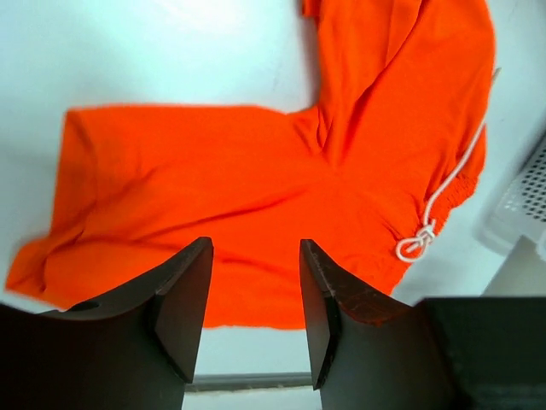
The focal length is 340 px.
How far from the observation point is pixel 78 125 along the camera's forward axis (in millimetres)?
275

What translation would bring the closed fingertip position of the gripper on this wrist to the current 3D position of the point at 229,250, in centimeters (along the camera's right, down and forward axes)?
(-3.7, 3.1, 23.1)

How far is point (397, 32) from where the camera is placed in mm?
341

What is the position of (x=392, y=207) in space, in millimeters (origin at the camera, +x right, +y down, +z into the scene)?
(176, -2, 470)

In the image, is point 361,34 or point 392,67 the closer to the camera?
point 361,34

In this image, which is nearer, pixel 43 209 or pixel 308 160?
pixel 43 209

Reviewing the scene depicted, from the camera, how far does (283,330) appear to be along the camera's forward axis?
19.26 inches

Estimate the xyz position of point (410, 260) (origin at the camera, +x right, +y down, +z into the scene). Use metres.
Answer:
(0.224, 0.082, 0.518)

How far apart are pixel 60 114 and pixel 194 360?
240 millimetres

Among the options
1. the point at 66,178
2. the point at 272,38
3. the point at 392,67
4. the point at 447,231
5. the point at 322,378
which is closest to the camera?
the point at 322,378

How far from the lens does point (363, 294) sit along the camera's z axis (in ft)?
0.28

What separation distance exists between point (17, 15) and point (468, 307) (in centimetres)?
31.3

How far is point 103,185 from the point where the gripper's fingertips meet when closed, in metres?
0.21

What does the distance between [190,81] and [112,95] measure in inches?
2.67

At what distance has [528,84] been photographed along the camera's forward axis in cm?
52.4

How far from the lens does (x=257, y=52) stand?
0.32m

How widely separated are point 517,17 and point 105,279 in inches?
24.08

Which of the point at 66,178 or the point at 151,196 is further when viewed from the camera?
the point at 151,196

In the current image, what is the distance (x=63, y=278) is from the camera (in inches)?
12.15

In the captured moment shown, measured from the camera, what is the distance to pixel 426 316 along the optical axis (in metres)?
0.04

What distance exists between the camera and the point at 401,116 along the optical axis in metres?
0.41

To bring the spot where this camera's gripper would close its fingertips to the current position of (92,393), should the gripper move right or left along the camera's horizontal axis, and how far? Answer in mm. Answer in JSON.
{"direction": "left", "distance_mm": 26}

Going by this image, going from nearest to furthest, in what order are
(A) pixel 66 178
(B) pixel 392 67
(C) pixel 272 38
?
(A) pixel 66 178
(C) pixel 272 38
(B) pixel 392 67

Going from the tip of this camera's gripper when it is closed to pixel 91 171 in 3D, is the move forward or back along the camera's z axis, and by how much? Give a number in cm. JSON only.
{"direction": "forward", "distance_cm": 14.3}

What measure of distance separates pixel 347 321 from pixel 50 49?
29.1 cm

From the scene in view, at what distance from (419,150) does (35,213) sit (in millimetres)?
449

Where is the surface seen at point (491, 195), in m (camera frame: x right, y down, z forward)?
(0.416, -0.024, 0.612)
